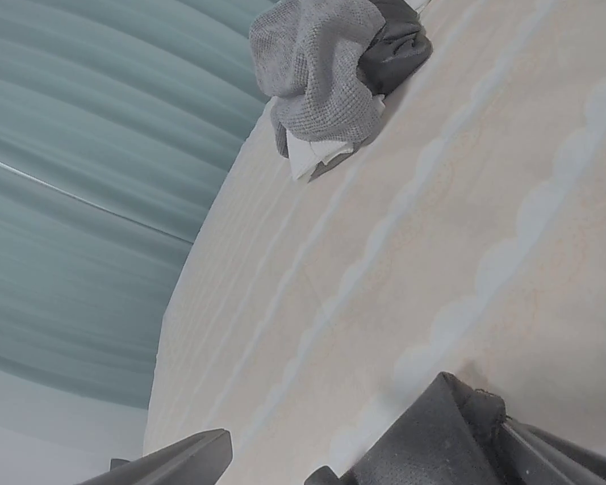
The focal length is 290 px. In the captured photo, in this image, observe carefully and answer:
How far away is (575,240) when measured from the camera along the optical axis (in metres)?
0.076

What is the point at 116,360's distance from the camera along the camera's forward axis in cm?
188.9

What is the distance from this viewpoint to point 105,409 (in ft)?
6.508

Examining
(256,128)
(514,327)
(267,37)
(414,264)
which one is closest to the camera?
(514,327)

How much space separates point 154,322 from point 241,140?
1.245 m

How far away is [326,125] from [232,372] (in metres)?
0.261

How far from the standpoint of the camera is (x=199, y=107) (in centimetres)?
129.6

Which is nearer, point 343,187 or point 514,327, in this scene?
point 514,327

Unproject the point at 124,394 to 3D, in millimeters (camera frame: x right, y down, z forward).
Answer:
(-1501, 1158, 2052)

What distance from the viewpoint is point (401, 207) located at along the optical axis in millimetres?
168

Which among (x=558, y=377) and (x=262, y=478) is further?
(x=262, y=478)

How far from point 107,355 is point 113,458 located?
2.577 ft

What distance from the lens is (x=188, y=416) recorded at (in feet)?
1.399

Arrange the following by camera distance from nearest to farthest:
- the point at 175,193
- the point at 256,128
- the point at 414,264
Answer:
the point at 414,264 < the point at 256,128 < the point at 175,193

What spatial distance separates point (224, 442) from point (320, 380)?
9.4cm

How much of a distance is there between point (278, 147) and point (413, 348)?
1.116ft

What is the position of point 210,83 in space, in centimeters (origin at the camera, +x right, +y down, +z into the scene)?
(-43.1, -71.5, 126.4)

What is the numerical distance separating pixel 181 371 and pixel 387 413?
0.599m

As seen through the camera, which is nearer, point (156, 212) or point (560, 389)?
point (560, 389)

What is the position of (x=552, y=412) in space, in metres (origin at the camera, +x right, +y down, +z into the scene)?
(0.077, 0.051, 0.061)

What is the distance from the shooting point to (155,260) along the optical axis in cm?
159.2

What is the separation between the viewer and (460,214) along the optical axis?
0.128 meters

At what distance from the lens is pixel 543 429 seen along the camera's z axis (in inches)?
2.39
